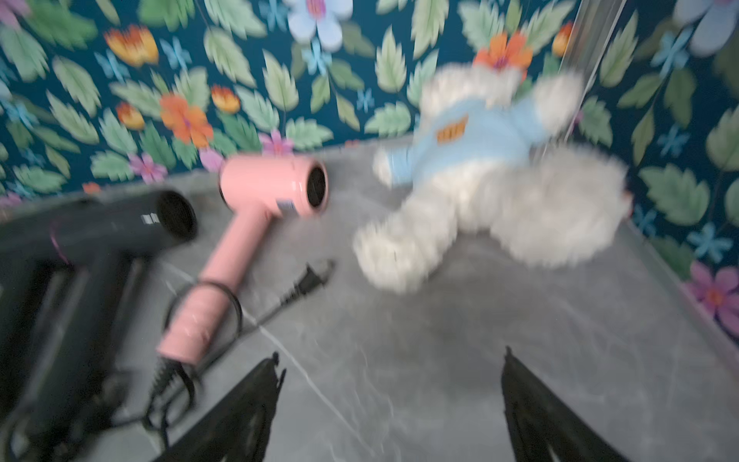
Measured in the wrist cam image, the white teddy bear at (x=552, y=206)'s vertical distance from the end effector's aim line is 0.9 in up.
Moving straight along its axis, the tool tip reaches the level of the white teddy bear at (x=552, y=206) after 3.6 in.
The Euclidean distance from the gripper fingertips to the pink hair dryer at (x=268, y=186) is 9.9 in.
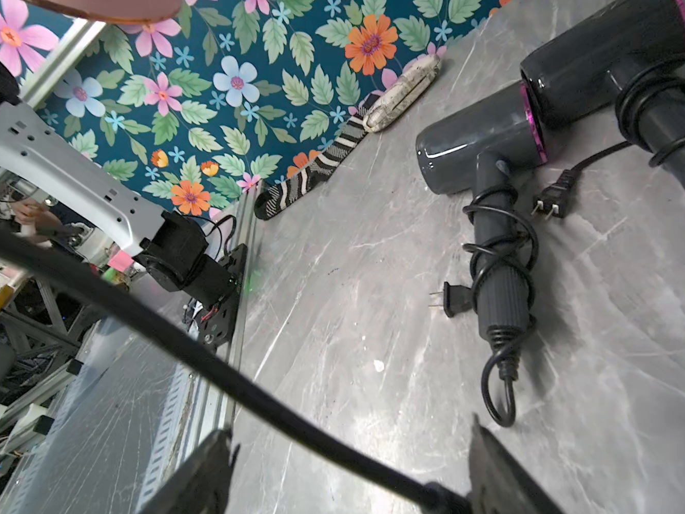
Moving straight along its axis, the tool tip reaches the level of the plug at (x=456, y=296) after 7.4 in.
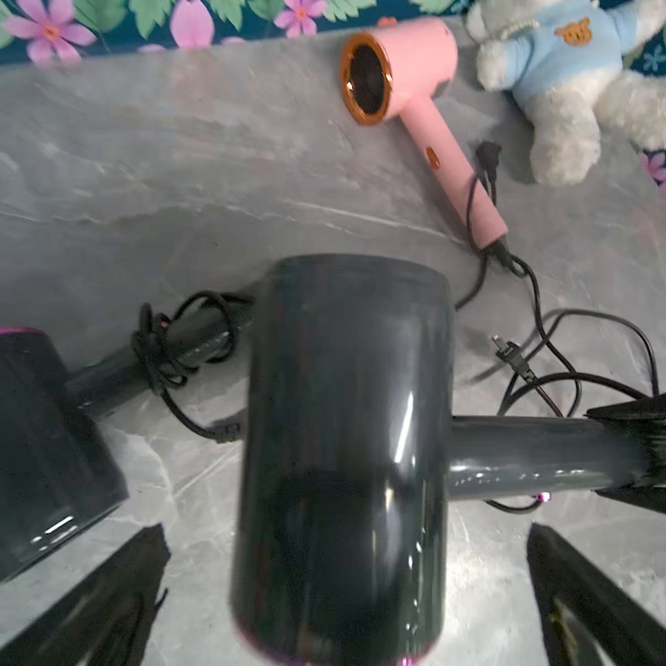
Moving straight along its axis, the tool tip reaches the level of the hair dryer at (x=398, y=63) after 14.3 in.
